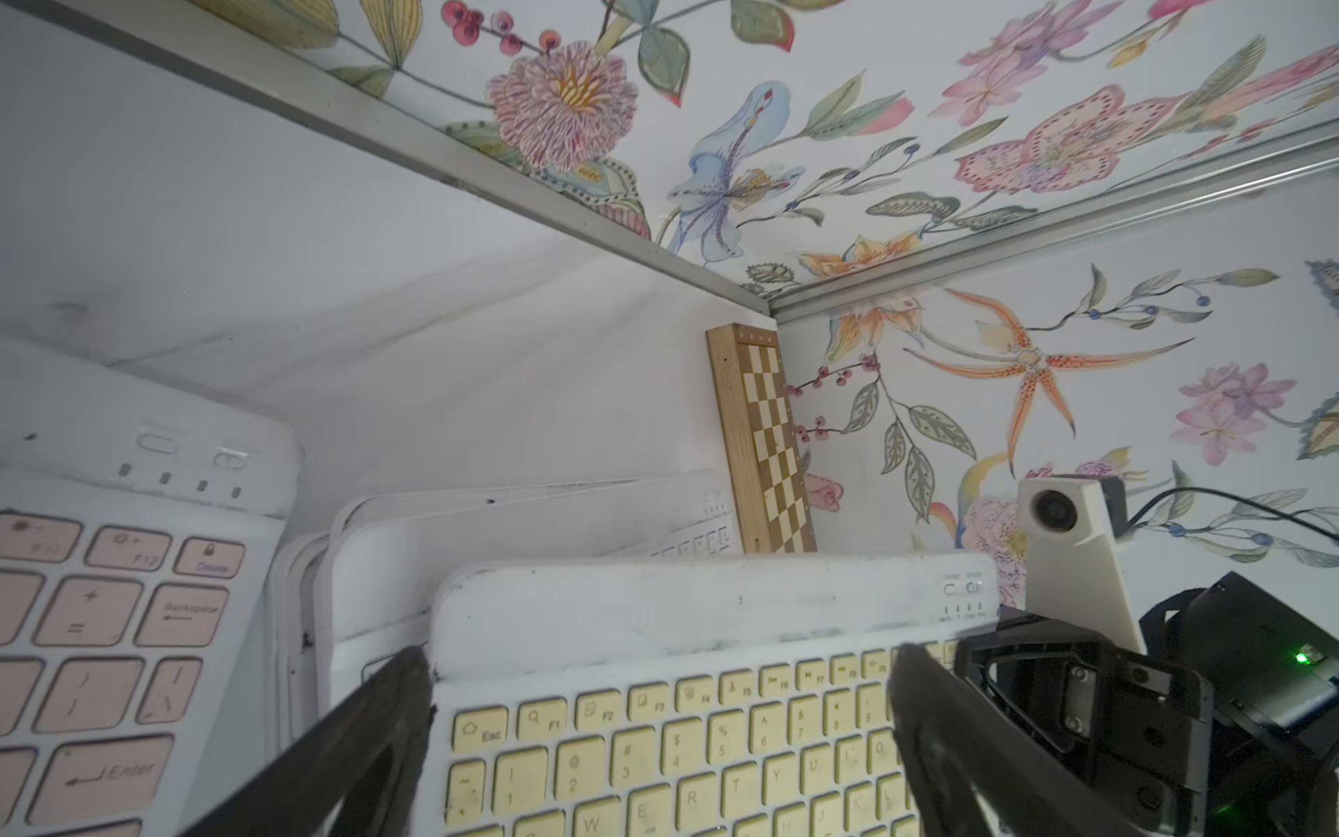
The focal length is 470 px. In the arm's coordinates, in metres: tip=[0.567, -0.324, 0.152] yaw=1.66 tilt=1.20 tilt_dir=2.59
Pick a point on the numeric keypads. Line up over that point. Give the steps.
Numeric keypads: pixel (688, 741)
Going straight down, the gripper lands at: (516, 660)
Gap right in the picture ≈ 0.054 m
Gap up in the picture ≈ -0.024 m
Picture right, in the arm's axes = (cos(yaw), sin(yaw)) = (cos(1.66), sin(1.66)) = (-0.089, 0.996)
Picture up, in the arm's axes = (-sin(yaw), cos(yaw)) = (-0.996, -0.089)
Move = gap right · picture right + gap up · picture up = 0.054 · (-0.089, 0.996) + (-0.024) · (-0.996, -0.089) = (0.019, 0.056) m
New position = tip + move = (0.567, -0.324) + (0.019, 0.056) = (0.586, -0.268) m
Length of the move = √(0.019² + 0.056²) = 0.059 m
Lined up to begin with (within 0.02 m)? 0.059 ≥ 0.02, so no
